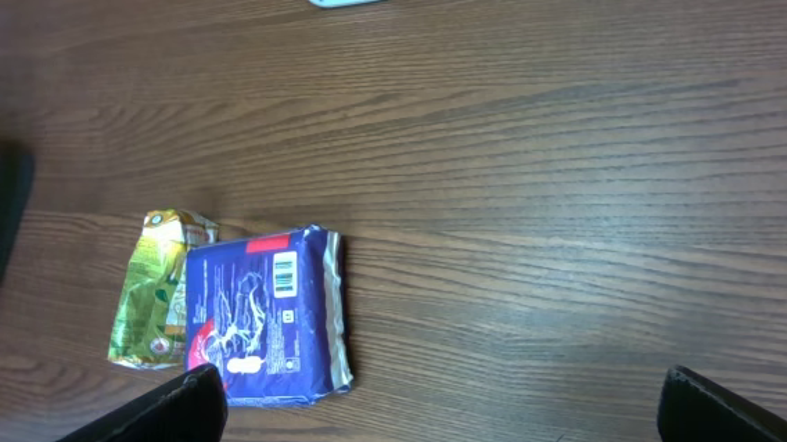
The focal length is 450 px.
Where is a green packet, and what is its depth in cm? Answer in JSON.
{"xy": [146, 347], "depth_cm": 38.1}
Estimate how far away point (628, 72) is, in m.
0.337
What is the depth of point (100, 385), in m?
0.445
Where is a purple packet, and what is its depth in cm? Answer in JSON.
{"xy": [263, 288], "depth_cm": 33.5}
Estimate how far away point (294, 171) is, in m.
0.416
